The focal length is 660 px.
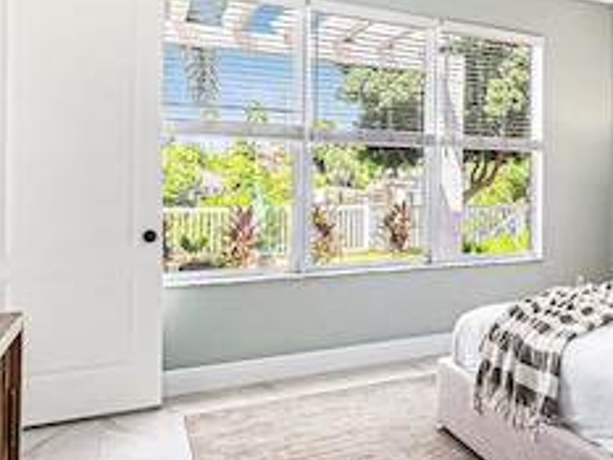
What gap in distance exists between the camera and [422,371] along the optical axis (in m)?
4.30

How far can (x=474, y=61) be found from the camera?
4633 millimetres

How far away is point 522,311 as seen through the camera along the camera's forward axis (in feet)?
9.43

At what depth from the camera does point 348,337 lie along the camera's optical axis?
4.48m

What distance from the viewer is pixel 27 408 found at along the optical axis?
12.3ft

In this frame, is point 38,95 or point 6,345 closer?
point 6,345

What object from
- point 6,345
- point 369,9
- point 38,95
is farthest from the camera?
point 369,9

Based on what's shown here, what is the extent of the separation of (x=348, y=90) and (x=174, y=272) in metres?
1.52

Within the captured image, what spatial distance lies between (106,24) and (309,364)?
226 centimetres

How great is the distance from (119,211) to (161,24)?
100 centimetres

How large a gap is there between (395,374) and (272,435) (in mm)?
1085

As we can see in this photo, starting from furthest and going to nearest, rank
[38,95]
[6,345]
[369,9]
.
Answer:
1. [369,9]
2. [38,95]
3. [6,345]

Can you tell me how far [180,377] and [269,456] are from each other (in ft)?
3.52

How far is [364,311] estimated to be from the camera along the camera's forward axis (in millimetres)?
4500

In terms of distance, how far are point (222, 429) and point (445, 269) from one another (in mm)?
1876

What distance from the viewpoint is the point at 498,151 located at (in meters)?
4.76

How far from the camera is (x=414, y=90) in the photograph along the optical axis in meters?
4.50

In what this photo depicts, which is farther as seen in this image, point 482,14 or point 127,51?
point 482,14

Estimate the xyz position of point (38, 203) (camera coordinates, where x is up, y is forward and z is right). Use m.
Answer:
(0.15, 3.68, -1.20)

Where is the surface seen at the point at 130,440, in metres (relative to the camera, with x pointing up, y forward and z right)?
(-0.98, 3.57, -0.74)

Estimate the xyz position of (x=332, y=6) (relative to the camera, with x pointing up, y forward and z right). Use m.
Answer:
(1.44, 4.23, 0.21)

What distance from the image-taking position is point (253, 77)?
4200mm

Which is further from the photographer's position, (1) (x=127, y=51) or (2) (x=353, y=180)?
(2) (x=353, y=180)
